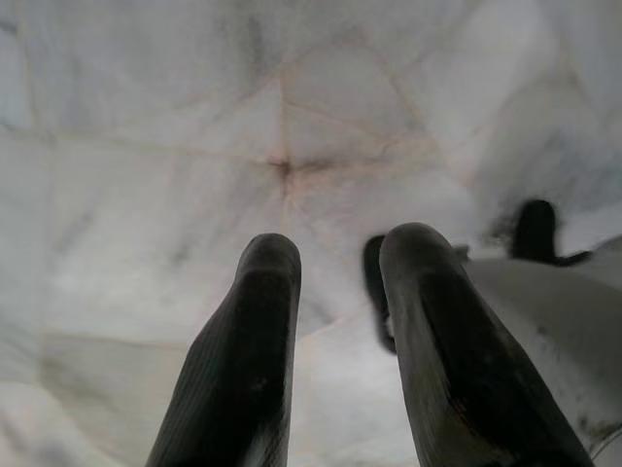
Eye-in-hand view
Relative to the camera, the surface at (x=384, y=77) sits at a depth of 63.1 centimetres.
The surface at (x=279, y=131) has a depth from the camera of 63.3 centimetres.
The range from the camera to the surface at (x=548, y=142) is 64.6 centimetres.
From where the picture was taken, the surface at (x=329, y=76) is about 62.8 centimetres away.
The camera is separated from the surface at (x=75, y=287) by 65.2 centimetres.
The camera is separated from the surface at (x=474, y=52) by 63.3 centimetres.
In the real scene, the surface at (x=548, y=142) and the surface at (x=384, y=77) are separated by 29.1 centimetres, point to point.
